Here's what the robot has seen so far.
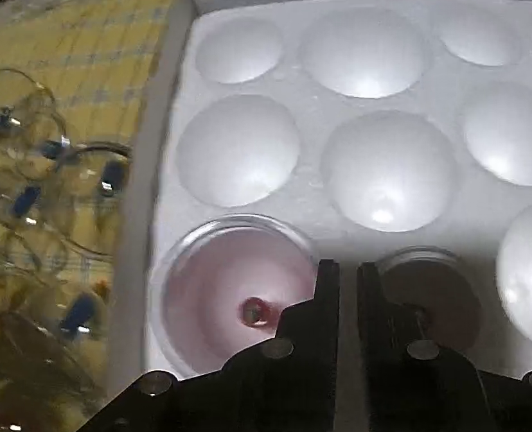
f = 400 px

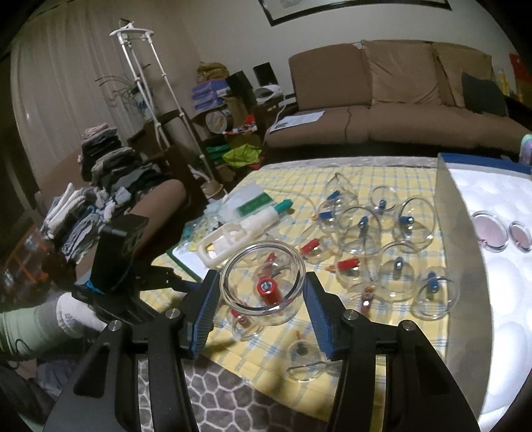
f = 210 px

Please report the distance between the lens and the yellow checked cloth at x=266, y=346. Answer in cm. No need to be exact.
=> 22
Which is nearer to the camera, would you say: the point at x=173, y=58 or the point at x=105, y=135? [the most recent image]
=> point at x=105, y=135
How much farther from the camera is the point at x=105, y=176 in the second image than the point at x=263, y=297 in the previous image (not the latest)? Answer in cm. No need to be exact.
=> 67
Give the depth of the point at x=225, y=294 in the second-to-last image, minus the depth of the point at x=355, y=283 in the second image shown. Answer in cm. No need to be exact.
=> -10
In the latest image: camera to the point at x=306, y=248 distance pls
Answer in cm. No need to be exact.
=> 31
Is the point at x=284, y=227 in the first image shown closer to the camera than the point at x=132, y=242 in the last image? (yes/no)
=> Yes.
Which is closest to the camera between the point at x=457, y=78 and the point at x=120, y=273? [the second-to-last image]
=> point at x=120, y=273
